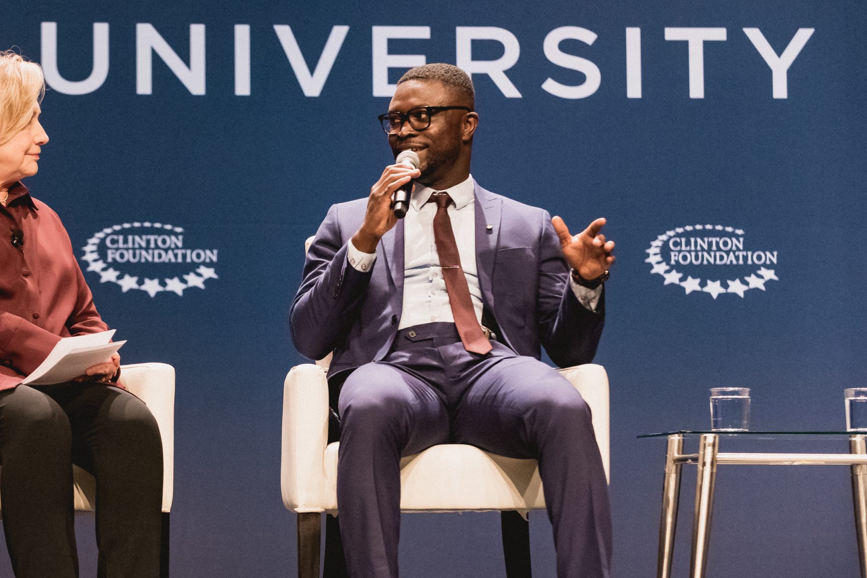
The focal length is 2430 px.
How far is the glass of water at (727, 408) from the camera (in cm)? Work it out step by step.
Endpoints: (730, 387), (730, 430)
Real size ≈ 9.4 cm
Apparent size = 430 − 387 = 43 px
Distance from the camera = focal length × real size / apparent size = 2430 × 9.4 / 43 = 531.2 cm
